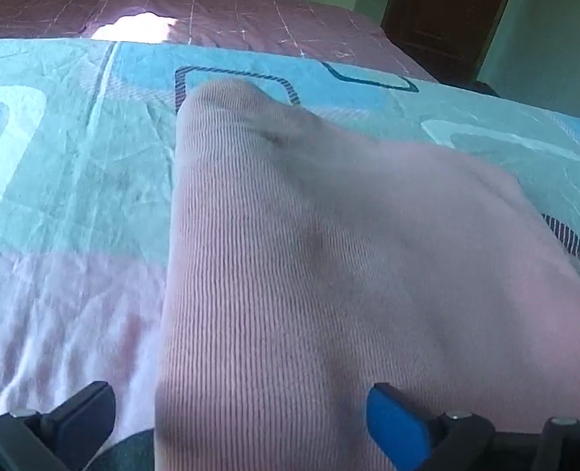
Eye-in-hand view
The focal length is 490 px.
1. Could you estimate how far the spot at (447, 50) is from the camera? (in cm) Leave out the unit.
309.5
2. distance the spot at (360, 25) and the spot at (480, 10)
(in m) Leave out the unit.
1.871
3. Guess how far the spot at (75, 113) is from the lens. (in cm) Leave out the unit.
32.1
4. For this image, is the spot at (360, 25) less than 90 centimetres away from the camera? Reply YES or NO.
NO
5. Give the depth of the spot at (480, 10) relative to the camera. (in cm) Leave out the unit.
293.2
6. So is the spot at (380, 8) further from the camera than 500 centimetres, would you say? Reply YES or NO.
NO
